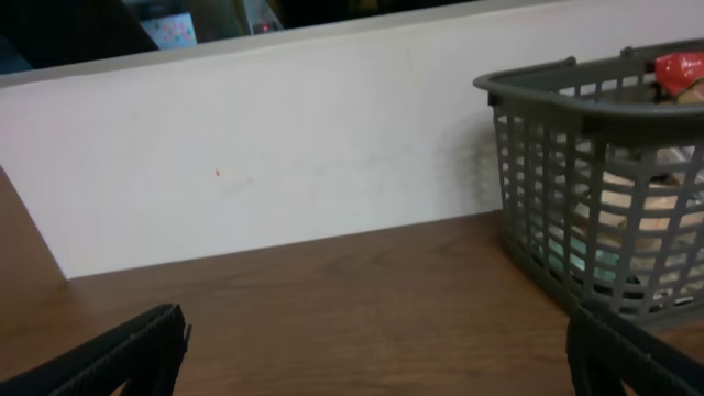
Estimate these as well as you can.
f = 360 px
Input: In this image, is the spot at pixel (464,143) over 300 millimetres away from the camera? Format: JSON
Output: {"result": true}
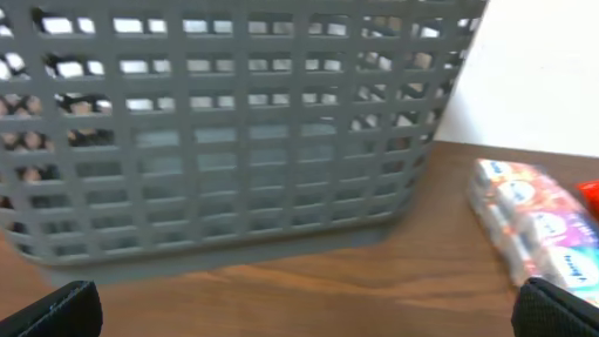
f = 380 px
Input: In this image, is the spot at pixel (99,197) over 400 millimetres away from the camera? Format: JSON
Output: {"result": false}
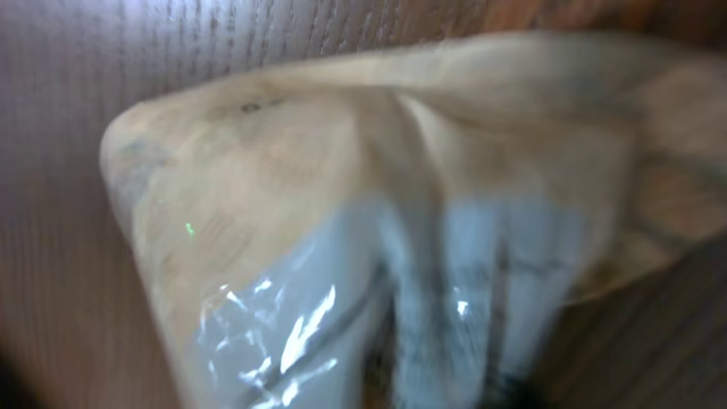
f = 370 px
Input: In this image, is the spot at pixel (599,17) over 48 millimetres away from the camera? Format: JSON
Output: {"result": true}
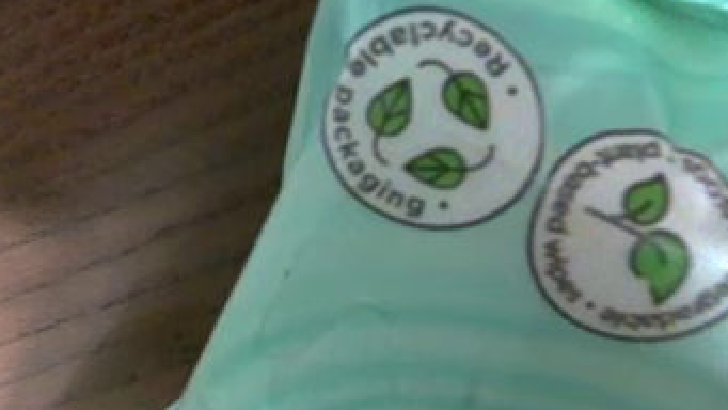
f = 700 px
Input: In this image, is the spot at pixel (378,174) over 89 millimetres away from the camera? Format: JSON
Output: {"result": false}
